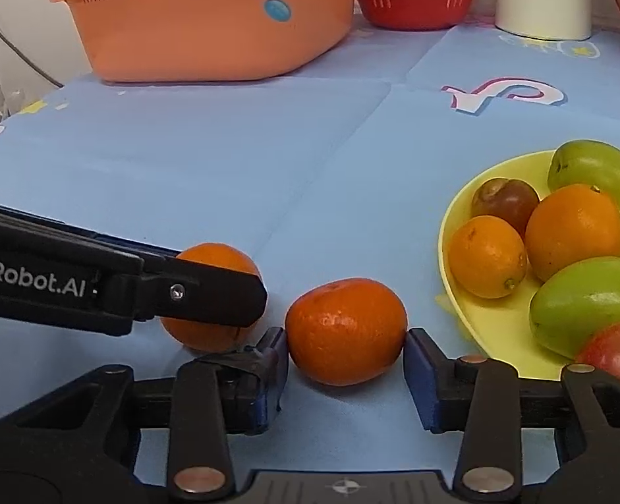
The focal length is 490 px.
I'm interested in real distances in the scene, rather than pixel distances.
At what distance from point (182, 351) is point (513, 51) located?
45.3cm

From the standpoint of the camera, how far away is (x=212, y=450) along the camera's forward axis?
6.8 centimetres

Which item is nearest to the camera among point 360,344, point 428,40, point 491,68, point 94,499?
point 94,499

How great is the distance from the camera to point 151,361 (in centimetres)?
18.5

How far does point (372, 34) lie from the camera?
534 mm

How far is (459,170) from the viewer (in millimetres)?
269

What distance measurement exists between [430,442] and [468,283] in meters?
0.06

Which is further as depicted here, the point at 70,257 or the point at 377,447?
the point at 377,447

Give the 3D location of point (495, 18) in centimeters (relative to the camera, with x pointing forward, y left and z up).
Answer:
(54.1, -23.3, 29.4)

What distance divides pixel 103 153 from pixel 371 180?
21.2cm

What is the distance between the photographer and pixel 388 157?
0.958ft

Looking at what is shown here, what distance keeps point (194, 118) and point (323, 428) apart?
0.29 metres

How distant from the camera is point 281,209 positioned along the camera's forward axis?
0.26 metres

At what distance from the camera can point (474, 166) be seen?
0.895 ft

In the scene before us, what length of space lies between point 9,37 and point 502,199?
0.97 meters

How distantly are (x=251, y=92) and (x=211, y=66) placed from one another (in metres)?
0.05

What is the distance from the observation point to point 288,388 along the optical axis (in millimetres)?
169

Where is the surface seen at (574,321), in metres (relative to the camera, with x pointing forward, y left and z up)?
(0.141, -0.085, -0.024)

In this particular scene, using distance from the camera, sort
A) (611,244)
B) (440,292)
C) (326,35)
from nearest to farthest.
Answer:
(611,244) → (440,292) → (326,35)

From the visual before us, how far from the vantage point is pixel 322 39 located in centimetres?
44.7

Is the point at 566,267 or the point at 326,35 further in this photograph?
the point at 326,35

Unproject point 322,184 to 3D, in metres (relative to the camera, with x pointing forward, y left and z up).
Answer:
(0.274, -0.007, 0.038)
